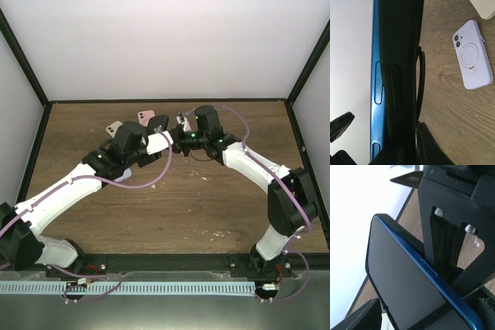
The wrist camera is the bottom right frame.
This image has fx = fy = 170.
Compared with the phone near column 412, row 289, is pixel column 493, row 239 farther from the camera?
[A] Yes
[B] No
B
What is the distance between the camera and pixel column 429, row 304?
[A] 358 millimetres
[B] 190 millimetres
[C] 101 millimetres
C
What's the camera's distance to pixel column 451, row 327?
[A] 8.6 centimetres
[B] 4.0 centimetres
A
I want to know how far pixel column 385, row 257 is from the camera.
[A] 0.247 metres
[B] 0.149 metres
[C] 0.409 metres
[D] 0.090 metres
B
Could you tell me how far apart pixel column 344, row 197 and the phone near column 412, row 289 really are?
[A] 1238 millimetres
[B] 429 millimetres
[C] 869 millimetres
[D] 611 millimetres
B
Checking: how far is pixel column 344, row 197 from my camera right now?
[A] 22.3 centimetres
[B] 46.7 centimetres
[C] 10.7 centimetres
B
